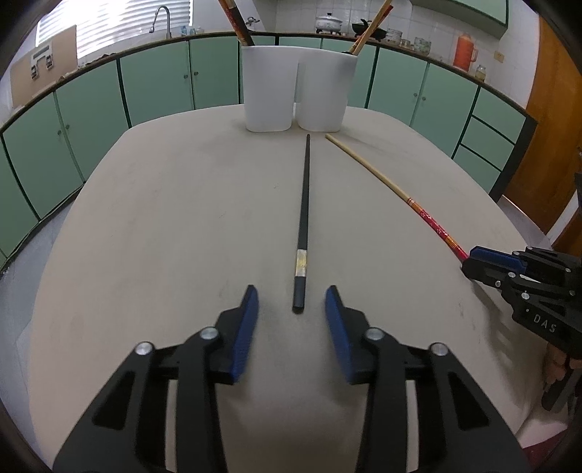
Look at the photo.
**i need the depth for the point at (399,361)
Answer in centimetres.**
Roughly 6.1 centimetres.

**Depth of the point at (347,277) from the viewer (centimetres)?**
Estimated at 13.6 centimetres.

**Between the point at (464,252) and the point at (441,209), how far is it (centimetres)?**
About 6.2 centimetres, straight-line.

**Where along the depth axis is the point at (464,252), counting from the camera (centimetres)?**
Close to 15.0 centimetres.

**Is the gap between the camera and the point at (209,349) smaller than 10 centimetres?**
yep

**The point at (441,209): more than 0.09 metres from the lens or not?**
yep

